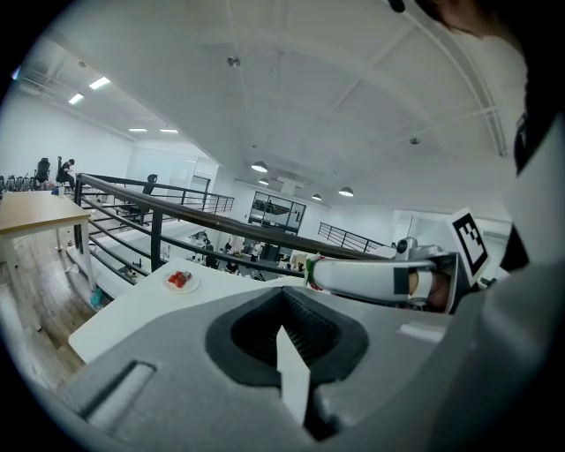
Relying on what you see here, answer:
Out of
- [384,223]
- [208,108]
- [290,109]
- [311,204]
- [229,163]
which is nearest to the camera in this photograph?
[208,108]

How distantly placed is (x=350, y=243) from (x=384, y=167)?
3.34 metres

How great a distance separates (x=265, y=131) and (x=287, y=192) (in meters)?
3.45

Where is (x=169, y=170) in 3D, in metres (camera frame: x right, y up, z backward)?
(-4.783, 2.268, -4.409)

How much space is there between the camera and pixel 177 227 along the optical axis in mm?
2892

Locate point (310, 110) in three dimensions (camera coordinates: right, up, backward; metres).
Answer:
(0.711, 2.901, -2.757)

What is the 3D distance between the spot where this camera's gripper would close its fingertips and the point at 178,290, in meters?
0.54

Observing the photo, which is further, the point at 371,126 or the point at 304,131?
the point at 304,131

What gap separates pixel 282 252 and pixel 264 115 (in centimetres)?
817.3

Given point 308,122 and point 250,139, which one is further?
point 250,139

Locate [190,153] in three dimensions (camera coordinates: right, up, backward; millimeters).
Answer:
(-3921, 3041, -4622)

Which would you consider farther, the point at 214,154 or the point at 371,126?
the point at 214,154

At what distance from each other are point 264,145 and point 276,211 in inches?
161.02

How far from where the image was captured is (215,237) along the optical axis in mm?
7966

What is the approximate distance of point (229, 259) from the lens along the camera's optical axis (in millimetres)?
790

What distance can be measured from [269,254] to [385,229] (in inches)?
282.58

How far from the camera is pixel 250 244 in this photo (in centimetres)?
873.9

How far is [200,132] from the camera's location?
260.3cm

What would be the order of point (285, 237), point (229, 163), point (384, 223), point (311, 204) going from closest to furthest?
point (285, 237) → point (384, 223) → point (229, 163) → point (311, 204)

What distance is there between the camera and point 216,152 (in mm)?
3836

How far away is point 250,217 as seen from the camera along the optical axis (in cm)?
806.3

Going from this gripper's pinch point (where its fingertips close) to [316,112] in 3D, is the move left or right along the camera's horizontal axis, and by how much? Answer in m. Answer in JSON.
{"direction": "right", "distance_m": 0.861}

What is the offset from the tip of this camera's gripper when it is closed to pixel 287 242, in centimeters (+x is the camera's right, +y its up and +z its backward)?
(2.1, -5.1, -66.0)

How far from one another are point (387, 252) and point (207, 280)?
3431mm

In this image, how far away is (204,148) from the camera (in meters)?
3.12

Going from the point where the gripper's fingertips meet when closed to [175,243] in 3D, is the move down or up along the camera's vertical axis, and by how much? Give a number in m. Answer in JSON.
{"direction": "down", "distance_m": 0.069}

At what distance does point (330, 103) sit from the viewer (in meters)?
2.37
